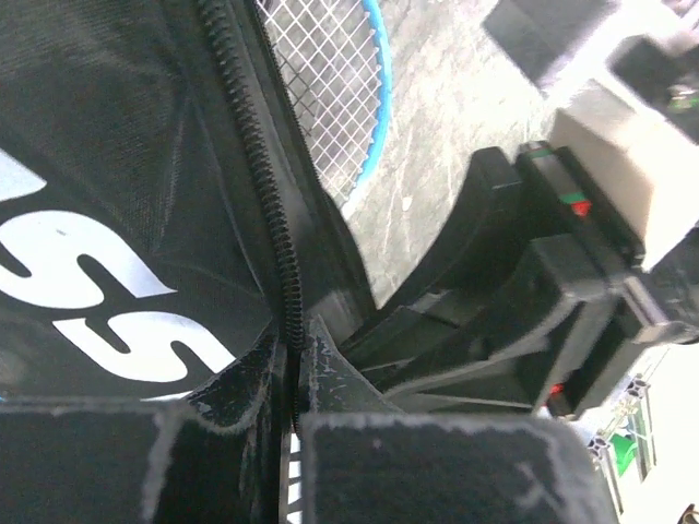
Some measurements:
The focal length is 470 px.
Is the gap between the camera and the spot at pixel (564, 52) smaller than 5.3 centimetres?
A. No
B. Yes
A

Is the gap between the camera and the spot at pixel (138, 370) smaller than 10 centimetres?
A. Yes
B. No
B

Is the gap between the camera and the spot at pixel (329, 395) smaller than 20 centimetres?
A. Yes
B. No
A

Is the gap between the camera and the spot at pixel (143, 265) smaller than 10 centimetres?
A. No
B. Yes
A

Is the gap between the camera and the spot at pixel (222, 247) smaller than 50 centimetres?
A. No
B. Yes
B

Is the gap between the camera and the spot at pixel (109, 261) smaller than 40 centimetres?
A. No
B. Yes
B

